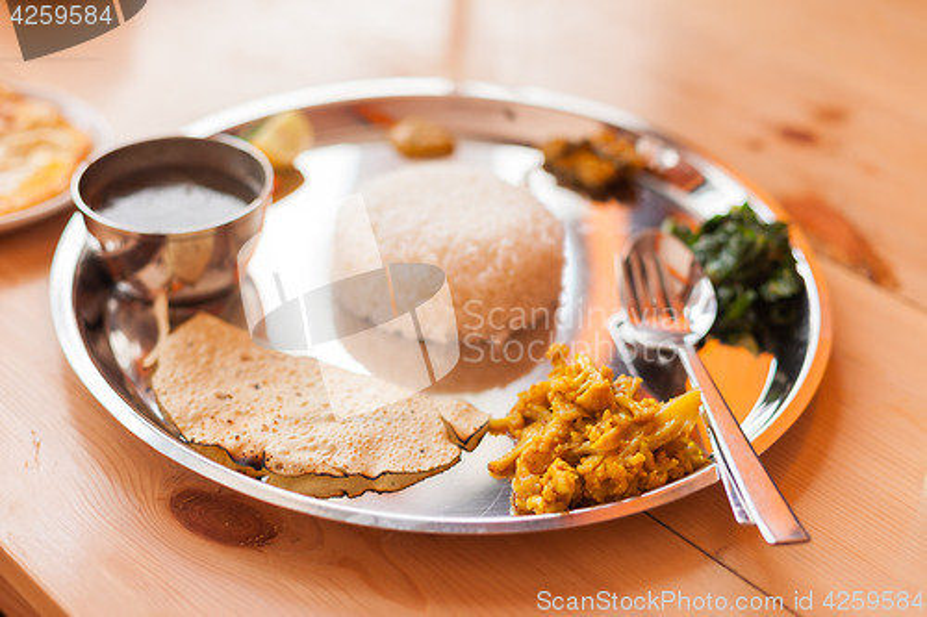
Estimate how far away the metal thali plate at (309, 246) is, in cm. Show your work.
Opposite edges: (48, 275), (834, 339)
True size ~ 34.0 cm
Apparent size = sqrt((834 - 48)**2 + (339 - 275)**2) = 789 px
Focal length ~ 1370 px
Distance = focal length * true size / apparent size = 1370 * 34.0 / 789 = 59.0 cm
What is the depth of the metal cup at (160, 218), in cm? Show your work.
Opposite edges: (72, 199), (271, 199)
True size ~ 8.4 cm
Apparent size = 271 - 72 = 199 px
Distance = focal length * true size / apparent size = 1370 * 8.4 / 199 = 57.8 cm
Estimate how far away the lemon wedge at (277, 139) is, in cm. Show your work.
Opposite edges: (264, 155), (304, 115)
True size ~ 2.8 cm
Apparent size = sqrt((304 - 264)**2 + (155 - 115)**2) = 57 px
Distance = focal length * true size / apparent size = 1370 * 2.8 / 57 = 67.3 cm
